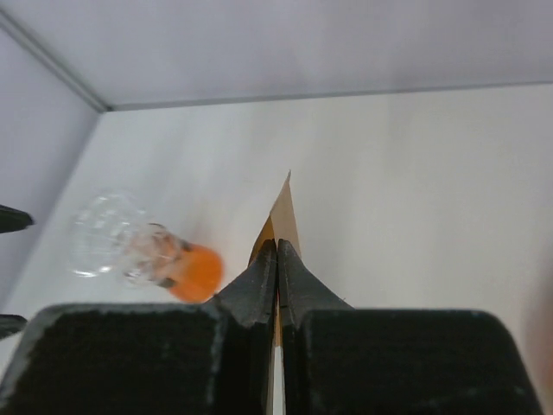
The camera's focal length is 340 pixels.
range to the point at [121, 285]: 22.6 in.
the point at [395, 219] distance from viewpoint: 18.4 in.
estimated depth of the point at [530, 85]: 19.2 in.
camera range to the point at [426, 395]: 1.1 in.
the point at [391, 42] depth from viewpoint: 19.5 in.
